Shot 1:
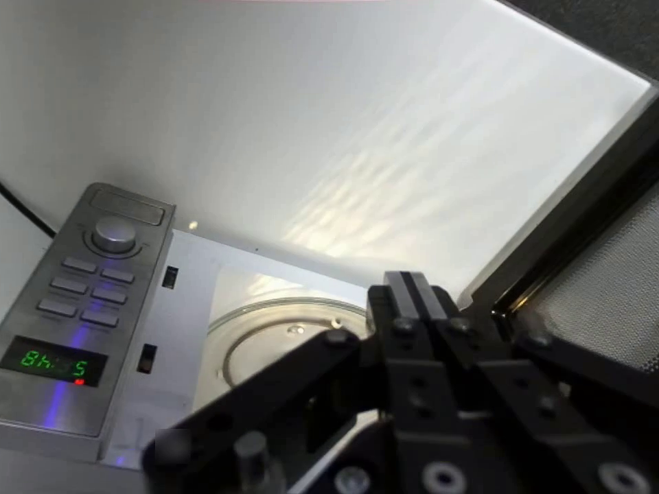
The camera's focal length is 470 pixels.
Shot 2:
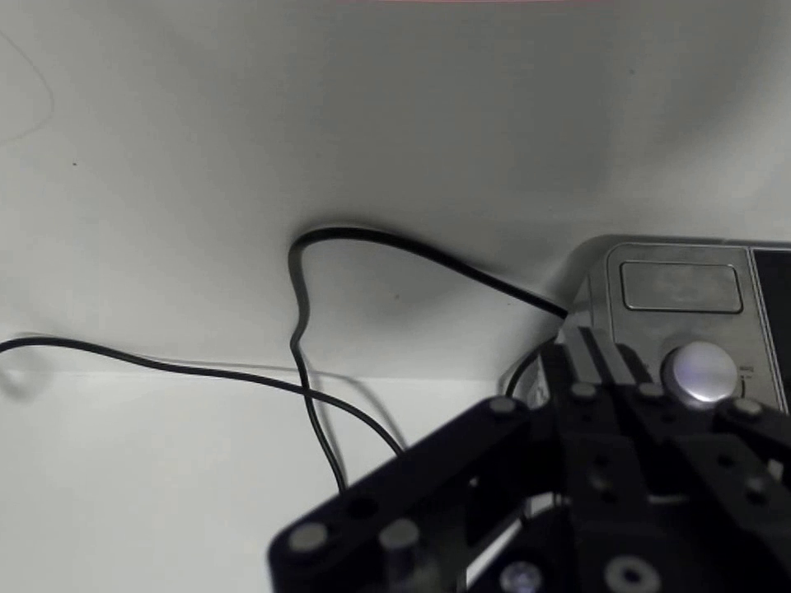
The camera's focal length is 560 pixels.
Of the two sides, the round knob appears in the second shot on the right.
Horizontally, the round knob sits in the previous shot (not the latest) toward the left.
